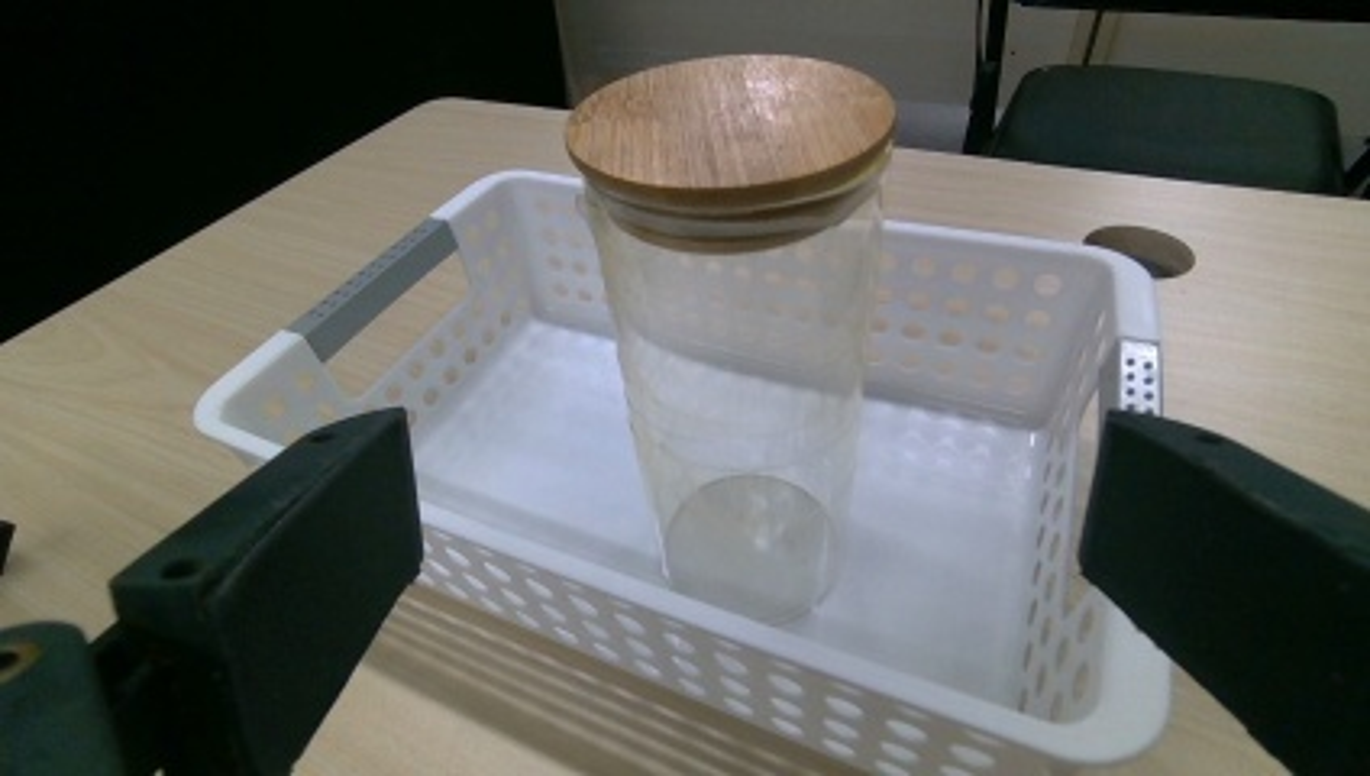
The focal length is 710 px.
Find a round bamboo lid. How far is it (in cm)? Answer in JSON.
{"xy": [715, 137], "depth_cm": 13.4}
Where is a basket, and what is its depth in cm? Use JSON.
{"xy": [967, 667], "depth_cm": 20.9}
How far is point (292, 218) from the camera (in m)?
0.474
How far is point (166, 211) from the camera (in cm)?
83.5
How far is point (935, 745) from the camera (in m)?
0.153
